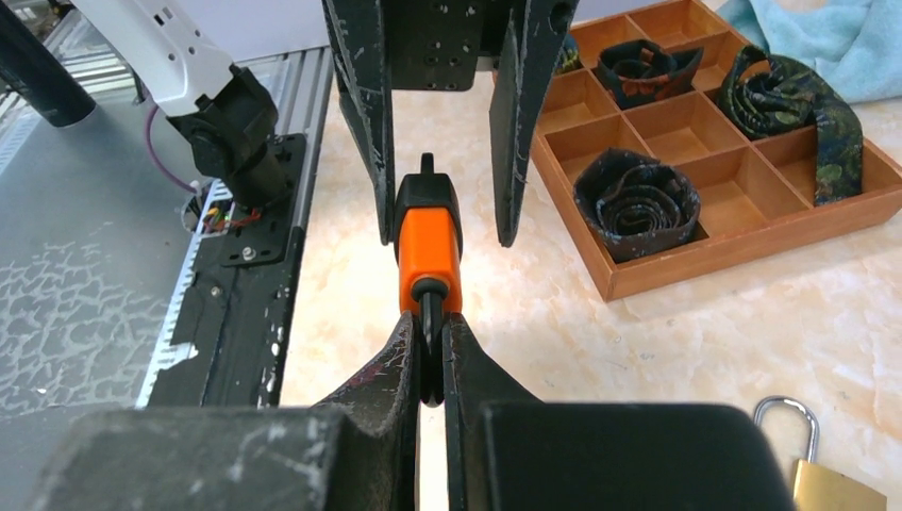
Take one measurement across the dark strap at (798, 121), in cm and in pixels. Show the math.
Physical span: about 16.0 cm
Edges: (735, 58), (861, 184)
Apparent span = sqrt((861 - 735)^2 + (184 - 58)^2) = 178 px
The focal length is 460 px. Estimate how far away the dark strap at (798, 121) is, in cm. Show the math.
Distance = focal length * physical span / apparent span = 460 * 16.0 / 178 = 41.3 cm
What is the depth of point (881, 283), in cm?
37.2
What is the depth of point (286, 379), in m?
0.407
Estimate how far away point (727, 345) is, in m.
0.364
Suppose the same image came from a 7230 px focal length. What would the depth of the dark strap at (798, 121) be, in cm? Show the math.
Distance = focal length * physical span / apparent span = 7230 * 16.0 / 178 = 649.9 cm
